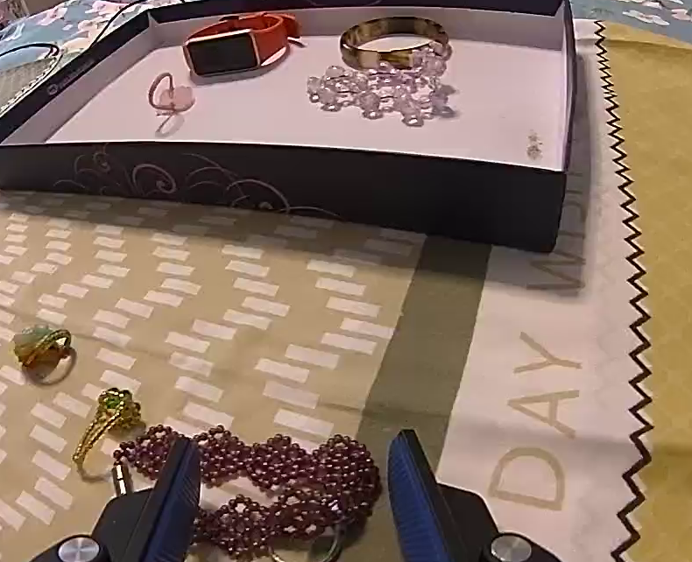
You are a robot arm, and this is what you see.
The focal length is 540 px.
Pixel 519,504 is at a depth of 11.4 centimeters.
Depth comparison of pixel 263,260 and pixel 183,532: the farther is pixel 263,260.
Depth-wise, of pixel 275,68 and pixel 629,326, the nearer is pixel 629,326.
Measured from the camera, pixel 508,296 is 15.8 centimeters away.
